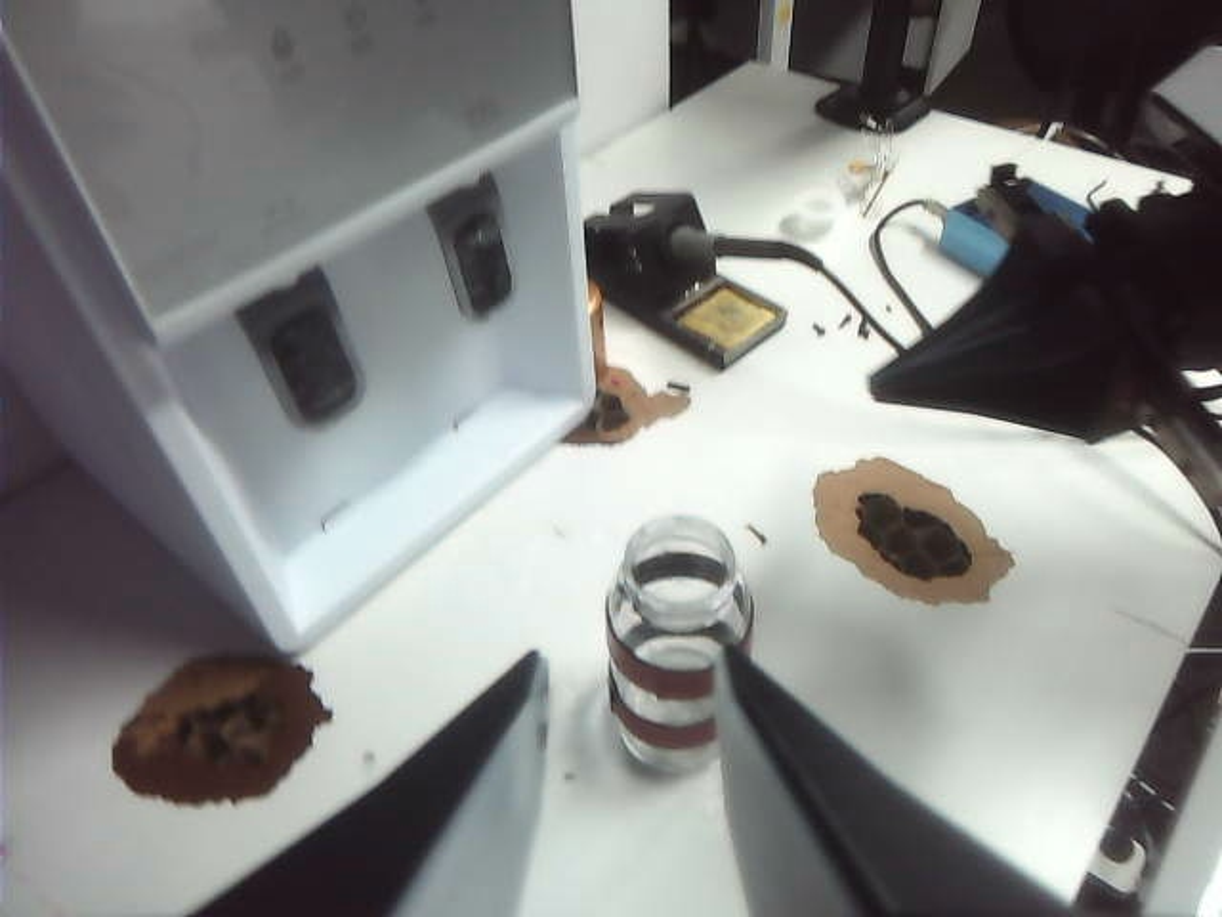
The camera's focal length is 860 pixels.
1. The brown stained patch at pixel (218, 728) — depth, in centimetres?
43
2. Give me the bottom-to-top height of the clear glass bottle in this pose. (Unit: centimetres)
12
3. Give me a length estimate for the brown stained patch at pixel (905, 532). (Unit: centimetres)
11
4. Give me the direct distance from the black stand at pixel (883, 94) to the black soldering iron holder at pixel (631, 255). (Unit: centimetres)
35
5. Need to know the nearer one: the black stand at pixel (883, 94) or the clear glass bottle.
clear glass bottle
